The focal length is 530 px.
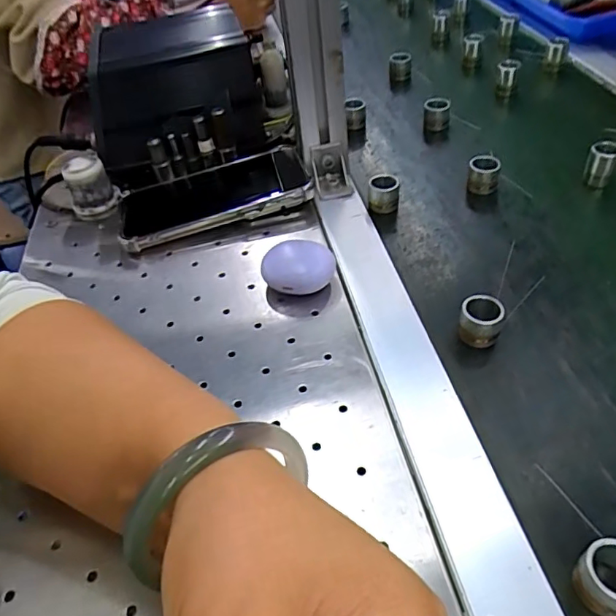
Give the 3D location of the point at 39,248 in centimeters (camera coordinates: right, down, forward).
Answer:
(-24.4, -5.4, 47.8)

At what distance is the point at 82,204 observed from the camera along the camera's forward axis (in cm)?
47.7

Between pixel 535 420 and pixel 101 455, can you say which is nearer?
pixel 101 455

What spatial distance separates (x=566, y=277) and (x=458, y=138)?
20.6 cm

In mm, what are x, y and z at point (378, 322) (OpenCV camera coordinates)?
(60, 12, 448)

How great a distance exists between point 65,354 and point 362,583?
0.558ft

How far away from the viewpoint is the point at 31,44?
1.906ft

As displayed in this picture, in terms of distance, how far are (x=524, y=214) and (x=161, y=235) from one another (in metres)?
0.290

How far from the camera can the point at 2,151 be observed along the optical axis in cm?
79.4

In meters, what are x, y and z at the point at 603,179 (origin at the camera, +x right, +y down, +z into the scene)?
(0.239, -0.104, 0.424)

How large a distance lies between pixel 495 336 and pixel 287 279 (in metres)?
0.143

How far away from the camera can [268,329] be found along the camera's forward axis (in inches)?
14.62

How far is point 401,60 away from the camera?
22.38 inches

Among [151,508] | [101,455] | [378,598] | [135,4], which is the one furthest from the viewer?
[135,4]

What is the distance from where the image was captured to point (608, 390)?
303 millimetres

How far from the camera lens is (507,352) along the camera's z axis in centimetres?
32.7

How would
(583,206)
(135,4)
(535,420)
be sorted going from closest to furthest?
1. (535,420)
2. (583,206)
3. (135,4)

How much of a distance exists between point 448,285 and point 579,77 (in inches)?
14.04

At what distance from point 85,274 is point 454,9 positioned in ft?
1.698

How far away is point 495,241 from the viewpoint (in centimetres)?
39.8

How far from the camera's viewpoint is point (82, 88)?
2.049ft

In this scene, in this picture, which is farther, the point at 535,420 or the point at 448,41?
the point at 448,41

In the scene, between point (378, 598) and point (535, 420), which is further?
point (535, 420)
